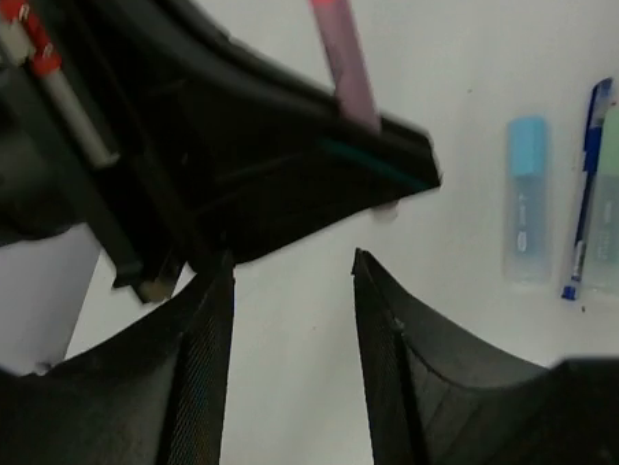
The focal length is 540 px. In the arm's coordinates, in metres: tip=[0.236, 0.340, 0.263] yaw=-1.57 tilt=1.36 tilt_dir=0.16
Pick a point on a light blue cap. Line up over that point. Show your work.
Light blue cap: pixel (526, 130)
Spot straight below the gripper: (541, 361)
Gap right in the picture ≈ 0.024 m (measured parallel to the ground, though from here the point appears left of the landing spot)
Gap up in the picture ≈ 0.149 m
Picture right, in the arm's axes = (cos(yaw), sin(yaw)) = (cos(-1.57), sin(-1.57)) = (0.001, -1.000)
Picture up, in the arm's axes = (-sin(yaw), cos(yaw)) = (1.000, 0.001)
Move = gap right · picture right + gap up · picture up = 0.024 · (0.001, -1.000) + 0.149 · (1.000, 0.001) = (0.149, -0.024) m
New position = tip + move = (0.236, 0.340) + (0.149, -0.024) = (0.385, 0.316) m
Distance to move = √(0.149² + (-0.024)²) = 0.151 m
Lined up before the move (within 0.02 m)? 0.151 ≥ 0.02, so no
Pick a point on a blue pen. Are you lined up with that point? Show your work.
Blue pen: pixel (601, 93)
Spot straight below the gripper: (541, 361)
Gap right in the picture ≈ 0.073 m
Gap up in the picture ≈ 0.163 m
Picture right, in the arm's axes = (cos(yaw), sin(yaw)) = (cos(-1.57), sin(-1.57)) = (0.001, -1.000)
Picture up, in the arm's axes = (-sin(yaw), cos(yaw)) = (1.000, 0.001)
Move = gap right · picture right + gap up · picture up = 0.073 · (0.001, -1.000) + 0.163 · (1.000, 0.001) = (0.163, -0.073) m
New position = tip + move = (0.236, 0.340) + (0.163, -0.073) = (0.399, 0.267) m
Distance to move = √(0.163² + (-0.073)²) = 0.179 m
Lined up (within 0.02 m)? 0.179 ≥ 0.02, so no
